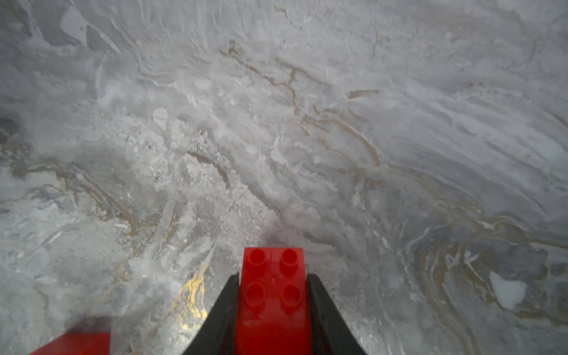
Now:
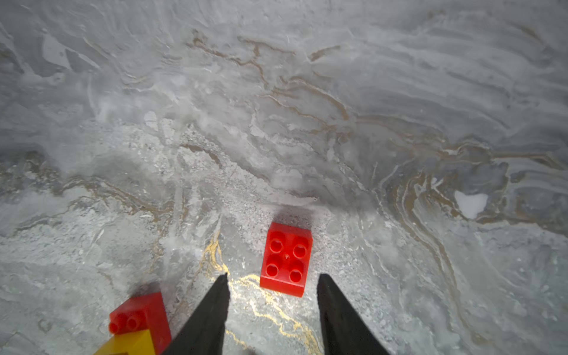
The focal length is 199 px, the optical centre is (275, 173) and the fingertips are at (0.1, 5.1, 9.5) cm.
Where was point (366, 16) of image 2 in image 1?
[408, 70]
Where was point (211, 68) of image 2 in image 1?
[241, 80]
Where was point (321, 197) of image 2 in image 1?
[339, 247]
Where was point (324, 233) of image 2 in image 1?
[337, 293]
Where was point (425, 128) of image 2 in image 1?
[461, 193]
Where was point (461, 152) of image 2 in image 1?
[498, 228]
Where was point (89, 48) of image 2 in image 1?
[114, 30]
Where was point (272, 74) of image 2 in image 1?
[305, 101]
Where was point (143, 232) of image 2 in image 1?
[111, 246]
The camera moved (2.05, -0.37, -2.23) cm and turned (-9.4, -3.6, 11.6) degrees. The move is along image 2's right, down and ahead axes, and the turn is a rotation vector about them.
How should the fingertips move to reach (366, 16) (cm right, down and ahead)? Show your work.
Same point in image 1: (408, 70)
Lens distortion: small
Without the rotation = (408, 70) rotated by (9.4, 3.6, -11.6) degrees = (414, -14)
Shift in x = 414 - 366 = 48 px
Pixels from centre = 414 - 275 = 139 px
Depth = (focal length * move right - pixels from centre * move ahead) / shift = (199 * 2.05 - 139 * (-2.23)) / 48 = (407.95 - (-309.97)) / 48 = 717.92 / 48 = 15.0 cm
Right of the camera ~ 6.9 cm
Down from the camera ~ -11.1 cm
Offset = (right, down, depth) - fingertips = (6.9, -11.1, 15.0) - (0.1, 5.1, 9.5) = (6.8, -16.2, 5.5) cm
If I closed now, would that point be between the fingertips? no
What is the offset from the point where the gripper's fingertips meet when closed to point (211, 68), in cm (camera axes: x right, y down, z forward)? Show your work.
Same point in image 1: (241, 80)
Lens distortion: small
Without the rotation = (241, 80) rotated by (9.4, 3.6, -11.6) degrees = (228, 47)
Shift in y = 47 - 68 = -21 px
Pixels from centre = 47 - 173 = -126 px
Depth = (focal length * move down - pixels from centre * move ahead) / shift = (199 * (-0.37) - (-126) * (-2.23)) / (-21) = (-73.63 - 280.98) / (-21) = -354.61 / (-21) = 16.9 cm
Right of the camera ~ -5.4 cm
Down from the camera ~ -8.3 cm
Offset = (right, down, depth) - fingertips = (-5.4, -8.3, 16.9) - (0.1, 5.1, 9.5) = (-5.5, -13.4, 7.4) cm
If I closed now, would that point be between the fingertips? no
